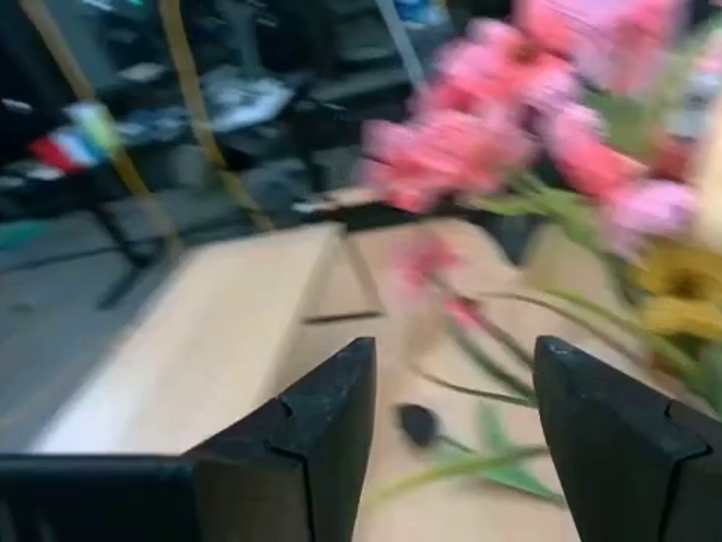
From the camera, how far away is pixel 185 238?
3139 mm

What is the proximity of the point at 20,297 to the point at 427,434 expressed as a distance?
11.634 ft

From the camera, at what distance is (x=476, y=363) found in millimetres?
519

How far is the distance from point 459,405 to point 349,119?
816mm

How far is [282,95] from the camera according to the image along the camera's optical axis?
2.113 m

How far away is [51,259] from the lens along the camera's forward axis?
3625mm

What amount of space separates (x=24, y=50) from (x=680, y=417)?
13.866 feet

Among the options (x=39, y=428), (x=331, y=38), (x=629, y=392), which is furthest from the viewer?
(x=39, y=428)

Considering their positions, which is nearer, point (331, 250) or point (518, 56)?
point (518, 56)

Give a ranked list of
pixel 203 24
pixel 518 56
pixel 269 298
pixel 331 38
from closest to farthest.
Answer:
pixel 518 56 → pixel 269 298 → pixel 331 38 → pixel 203 24

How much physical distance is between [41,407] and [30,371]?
0.367 metres

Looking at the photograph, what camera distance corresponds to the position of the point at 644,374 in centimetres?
43.7

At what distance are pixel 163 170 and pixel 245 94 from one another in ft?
5.642

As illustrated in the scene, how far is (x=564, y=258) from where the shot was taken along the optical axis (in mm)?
608

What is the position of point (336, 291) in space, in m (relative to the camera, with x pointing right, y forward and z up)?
(-0.035, 0.718, -0.030)

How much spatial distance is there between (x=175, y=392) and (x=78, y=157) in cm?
216.3

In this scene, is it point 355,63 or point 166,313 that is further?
point 355,63

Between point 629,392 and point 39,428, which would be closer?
point 629,392

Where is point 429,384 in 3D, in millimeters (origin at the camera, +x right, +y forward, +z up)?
(74, 517, -122)

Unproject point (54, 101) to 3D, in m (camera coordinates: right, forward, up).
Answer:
(-2.111, 3.534, 1.171)

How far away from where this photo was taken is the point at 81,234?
3819mm

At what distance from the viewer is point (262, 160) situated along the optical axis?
10.693ft

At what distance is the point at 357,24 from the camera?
1.100 meters
